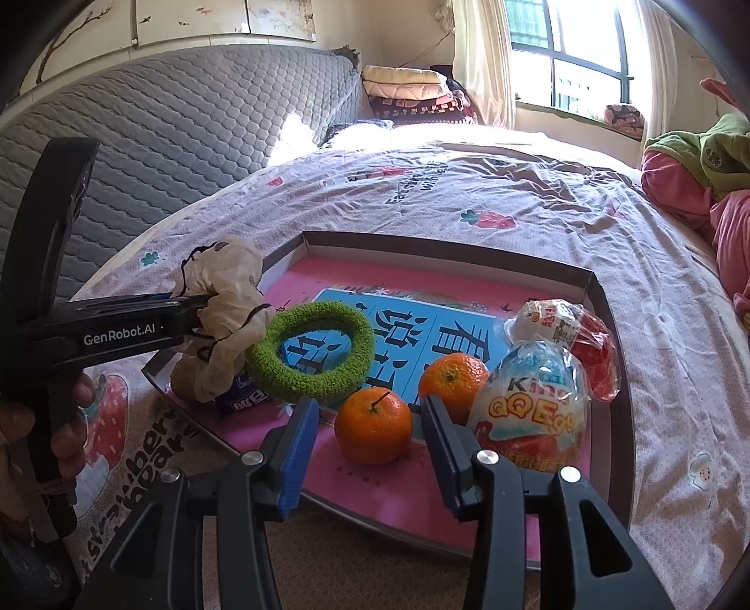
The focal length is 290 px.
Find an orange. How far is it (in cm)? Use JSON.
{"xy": [373, 422], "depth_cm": 12.4}
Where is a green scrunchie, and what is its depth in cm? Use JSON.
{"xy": [282, 382], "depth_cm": 13.8}
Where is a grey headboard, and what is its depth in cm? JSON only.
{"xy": [183, 124], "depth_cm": 52.5}
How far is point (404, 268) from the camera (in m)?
0.270
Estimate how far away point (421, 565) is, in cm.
9.6
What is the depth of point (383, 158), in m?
0.597
